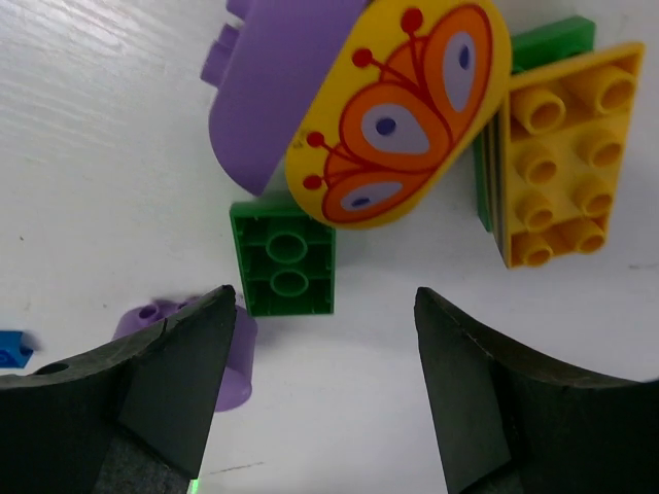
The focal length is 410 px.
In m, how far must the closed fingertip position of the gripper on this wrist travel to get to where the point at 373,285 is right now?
0.032

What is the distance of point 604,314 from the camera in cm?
20.0

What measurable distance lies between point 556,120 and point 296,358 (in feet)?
0.521

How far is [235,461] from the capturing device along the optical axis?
28.3 cm

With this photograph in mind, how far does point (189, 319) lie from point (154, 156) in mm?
55

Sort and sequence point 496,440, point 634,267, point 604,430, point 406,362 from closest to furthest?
1. point 604,430
2. point 496,440
3. point 634,267
4. point 406,362

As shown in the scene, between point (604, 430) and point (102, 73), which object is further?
point (102, 73)

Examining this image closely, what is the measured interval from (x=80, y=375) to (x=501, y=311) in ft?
0.571

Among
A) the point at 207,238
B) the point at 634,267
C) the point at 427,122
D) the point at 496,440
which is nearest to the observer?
the point at 496,440

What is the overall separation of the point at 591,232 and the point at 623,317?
116 mm

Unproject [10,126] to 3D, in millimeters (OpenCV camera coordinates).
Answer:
(-97, -35, 118)

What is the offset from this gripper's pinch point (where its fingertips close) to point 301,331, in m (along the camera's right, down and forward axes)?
(-0.012, 0.023, 0.042)

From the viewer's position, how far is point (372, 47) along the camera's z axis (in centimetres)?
8.2

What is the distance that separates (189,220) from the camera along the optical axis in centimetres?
14.5

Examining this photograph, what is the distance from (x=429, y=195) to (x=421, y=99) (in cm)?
5.9

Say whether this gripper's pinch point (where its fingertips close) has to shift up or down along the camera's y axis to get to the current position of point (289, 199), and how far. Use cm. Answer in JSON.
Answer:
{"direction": "up", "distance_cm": 3.4}

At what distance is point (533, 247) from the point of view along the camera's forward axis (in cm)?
12.2

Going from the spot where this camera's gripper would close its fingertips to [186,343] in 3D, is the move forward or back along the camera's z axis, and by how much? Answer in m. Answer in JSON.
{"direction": "back", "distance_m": 0.046}

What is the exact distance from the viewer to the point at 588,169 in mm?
110

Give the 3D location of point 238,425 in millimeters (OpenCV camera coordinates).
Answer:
(-61, 112, 248)

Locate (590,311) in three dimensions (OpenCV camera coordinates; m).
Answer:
(0.125, 0.033, 0.198)

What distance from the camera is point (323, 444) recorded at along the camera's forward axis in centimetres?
27.4

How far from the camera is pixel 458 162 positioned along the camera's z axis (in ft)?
0.450

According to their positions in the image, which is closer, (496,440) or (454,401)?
(496,440)

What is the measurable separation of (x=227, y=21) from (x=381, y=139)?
0.171ft

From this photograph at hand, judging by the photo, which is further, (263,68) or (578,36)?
(578,36)

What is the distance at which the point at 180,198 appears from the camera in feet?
0.454
